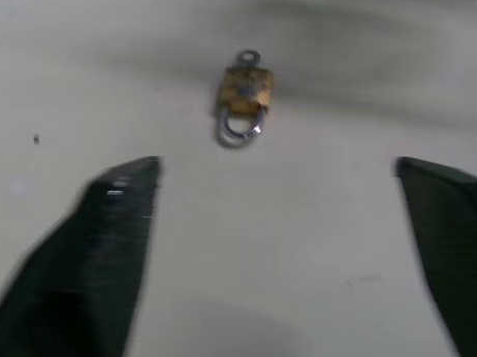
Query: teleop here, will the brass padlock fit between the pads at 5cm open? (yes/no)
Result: yes
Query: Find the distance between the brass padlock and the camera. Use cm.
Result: 18.9
